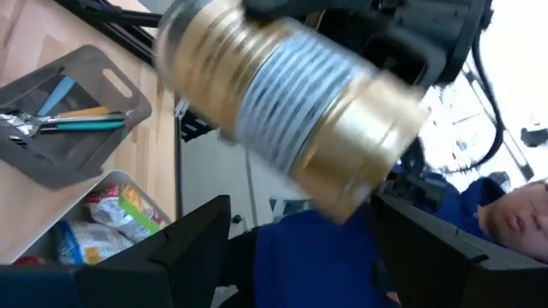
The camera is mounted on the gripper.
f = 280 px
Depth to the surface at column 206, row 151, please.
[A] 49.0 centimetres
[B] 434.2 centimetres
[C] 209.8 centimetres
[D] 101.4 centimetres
[C] 209.8 centimetres
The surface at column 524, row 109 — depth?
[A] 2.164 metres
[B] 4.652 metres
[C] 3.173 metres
[C] 3.173 metres
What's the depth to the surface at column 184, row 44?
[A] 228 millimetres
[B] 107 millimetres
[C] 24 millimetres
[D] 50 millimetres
[B] 107 millimetres
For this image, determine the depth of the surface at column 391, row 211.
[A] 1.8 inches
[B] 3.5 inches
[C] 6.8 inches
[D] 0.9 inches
[B] 3.5 inches
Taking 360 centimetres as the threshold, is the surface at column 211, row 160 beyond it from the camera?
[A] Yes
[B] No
[B] No
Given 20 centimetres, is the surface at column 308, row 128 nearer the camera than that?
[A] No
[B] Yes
[B] Yes
